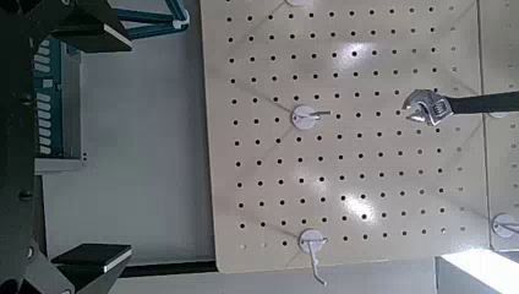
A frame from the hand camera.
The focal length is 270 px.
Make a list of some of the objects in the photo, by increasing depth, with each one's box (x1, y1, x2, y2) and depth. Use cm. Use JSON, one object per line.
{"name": "white pegboard hook", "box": [291, 105, 332, 130], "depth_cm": 36.8}
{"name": "beige pegboard", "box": [201, 0, 488, 273], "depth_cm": 36.9}
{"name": "white pegboard hook", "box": [299, 229, 328, 287], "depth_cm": 37.1}
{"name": "beige pegboard", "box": [481, 0, 519, 250], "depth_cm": 37.6}

